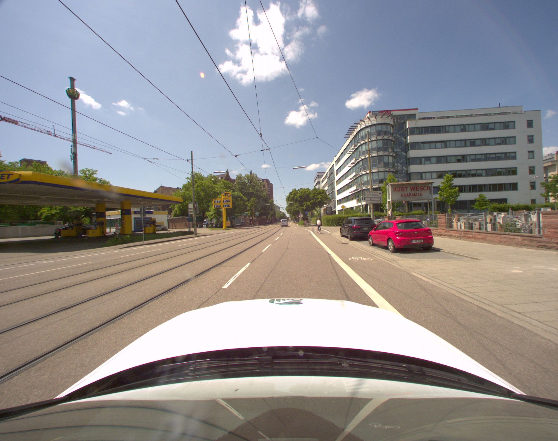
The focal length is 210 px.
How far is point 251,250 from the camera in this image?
10.9 m

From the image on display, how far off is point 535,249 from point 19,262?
74.1 feet

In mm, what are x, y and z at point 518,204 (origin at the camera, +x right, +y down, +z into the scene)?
(39457, -2437, 34971)

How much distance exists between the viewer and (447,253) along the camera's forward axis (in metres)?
8.17

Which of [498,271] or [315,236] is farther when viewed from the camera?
[315,236]

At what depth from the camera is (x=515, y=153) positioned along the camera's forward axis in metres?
42.0

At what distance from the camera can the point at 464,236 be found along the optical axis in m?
10.6

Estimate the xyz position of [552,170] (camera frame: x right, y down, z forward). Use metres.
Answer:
(86.35, -15.62, 66.97)

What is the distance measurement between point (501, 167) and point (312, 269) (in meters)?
57.2

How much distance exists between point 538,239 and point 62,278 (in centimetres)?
1566

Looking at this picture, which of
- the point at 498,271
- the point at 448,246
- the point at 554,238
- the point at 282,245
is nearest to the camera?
the point at 498,271

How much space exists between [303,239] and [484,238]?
10.5 meters

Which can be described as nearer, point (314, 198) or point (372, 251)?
point (372, 251)

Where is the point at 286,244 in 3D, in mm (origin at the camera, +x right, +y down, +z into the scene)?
(222, 1591, 13377)

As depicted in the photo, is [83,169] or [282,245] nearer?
[282,245]

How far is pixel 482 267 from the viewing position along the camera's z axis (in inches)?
227

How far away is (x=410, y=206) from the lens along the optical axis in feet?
143

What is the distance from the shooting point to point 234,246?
1323 centimetres

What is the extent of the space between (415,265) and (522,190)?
5670 centimetres

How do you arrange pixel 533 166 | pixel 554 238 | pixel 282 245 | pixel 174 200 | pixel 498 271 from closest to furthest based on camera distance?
pixel 498 271 → pixel 554 238 → pixel 282 245 → pixel 174 200 → pixel 533 166

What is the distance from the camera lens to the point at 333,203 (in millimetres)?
70020

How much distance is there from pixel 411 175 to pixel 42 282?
2023 inches

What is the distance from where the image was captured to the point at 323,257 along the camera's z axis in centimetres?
873
